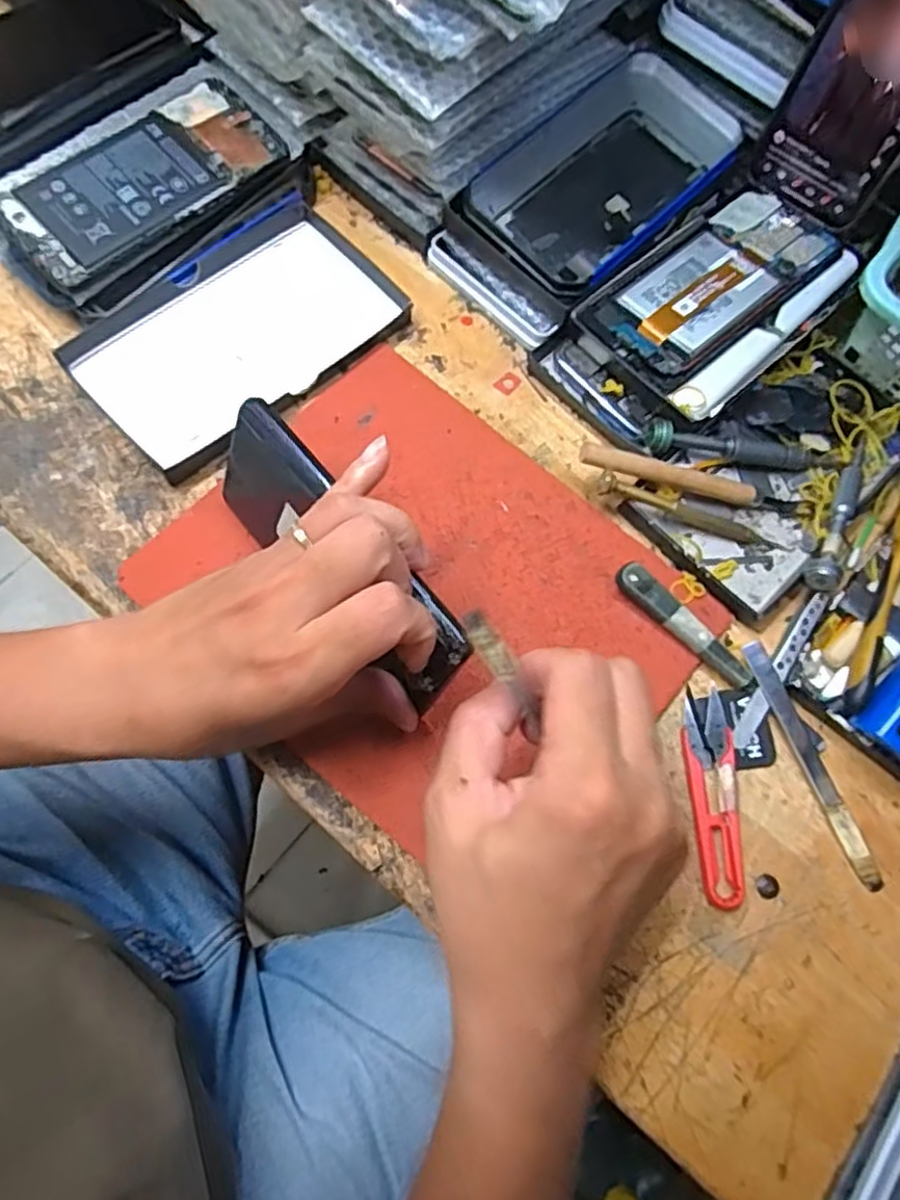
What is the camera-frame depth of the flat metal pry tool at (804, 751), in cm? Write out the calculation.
Edge pixels: (749, 643), (877, 892)
Actual span across the view ≈ 14.1 cm
Span in pixels = √((877 − 749)² + (892 − 643)²) = 280 px
Focal length ≈ 710 px
Distance from the camera = focal length × actual span / span in pixels = 710 × 14.1 / 280 = 35.8 cm
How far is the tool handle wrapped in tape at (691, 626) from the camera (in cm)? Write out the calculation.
Edge pixels: (619, 568), (747, 686)
Actual span across the view ≈ 8.9 cm
Span in pixels = √((747 − 619)² + (686 − 568)²) = 174 px
Distance from the camera = focal length × actual span / span in pixels = 710 × 8.9 / 174 = 36.3 cm
